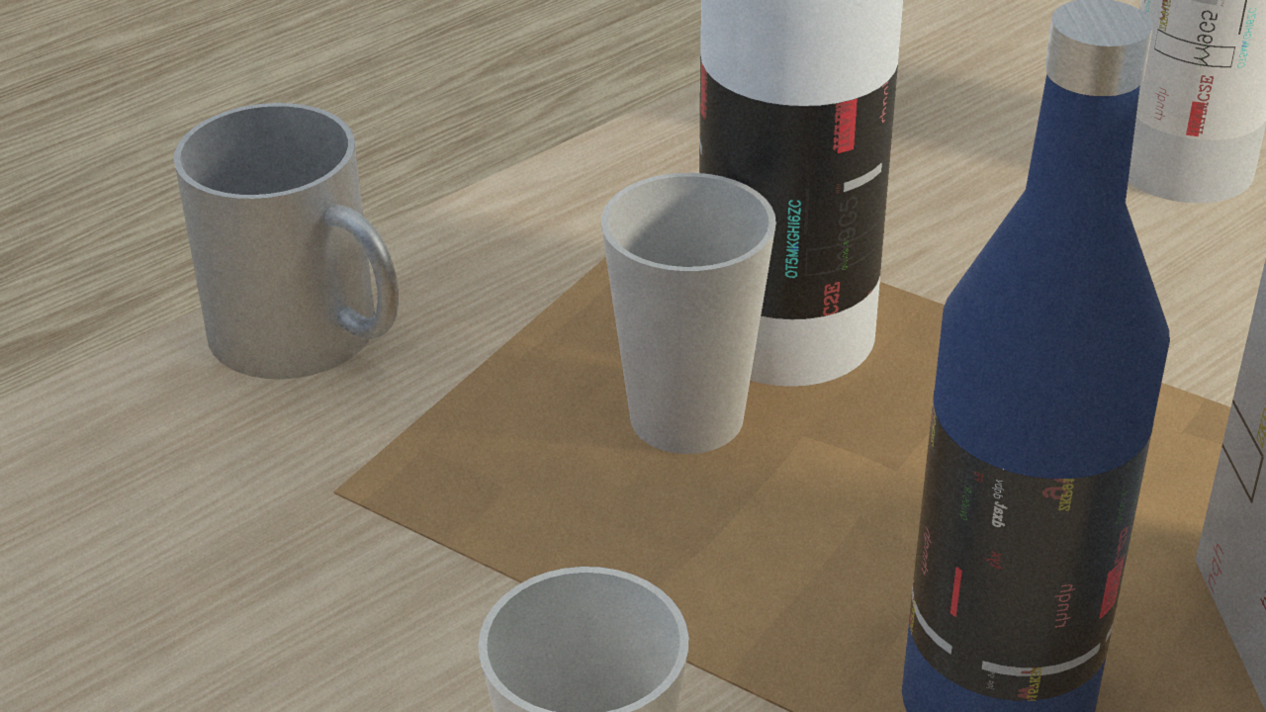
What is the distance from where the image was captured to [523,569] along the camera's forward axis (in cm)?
83.2

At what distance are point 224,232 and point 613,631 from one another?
0.296 metres

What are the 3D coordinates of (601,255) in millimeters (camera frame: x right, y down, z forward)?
(-16, -53, 1017)

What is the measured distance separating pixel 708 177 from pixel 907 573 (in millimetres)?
196

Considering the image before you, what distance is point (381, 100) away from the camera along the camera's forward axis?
2.368m

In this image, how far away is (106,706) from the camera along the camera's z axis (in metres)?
0.775

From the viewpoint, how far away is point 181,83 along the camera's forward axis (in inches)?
94.71

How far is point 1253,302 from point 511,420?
14.99 inches

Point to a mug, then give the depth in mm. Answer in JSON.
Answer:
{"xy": [282, 244], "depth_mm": 891}

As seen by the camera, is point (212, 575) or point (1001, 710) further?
point (212, 575)

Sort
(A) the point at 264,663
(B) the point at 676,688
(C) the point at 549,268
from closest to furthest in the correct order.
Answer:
(B) the point at 676,688, (A) the point at 264,663, (C) the point at 549,268

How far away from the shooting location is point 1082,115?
0.591 m

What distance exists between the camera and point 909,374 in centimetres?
93.4

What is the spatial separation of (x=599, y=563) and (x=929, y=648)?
0.542 ft

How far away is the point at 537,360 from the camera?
945mm

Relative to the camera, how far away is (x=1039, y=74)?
1159 millimetres

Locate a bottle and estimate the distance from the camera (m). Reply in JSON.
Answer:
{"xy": [1042, 405], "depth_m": 0.632}

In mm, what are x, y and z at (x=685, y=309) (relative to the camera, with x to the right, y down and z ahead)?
(23, -20, 827)

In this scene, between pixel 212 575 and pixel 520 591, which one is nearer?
pixel 520 591
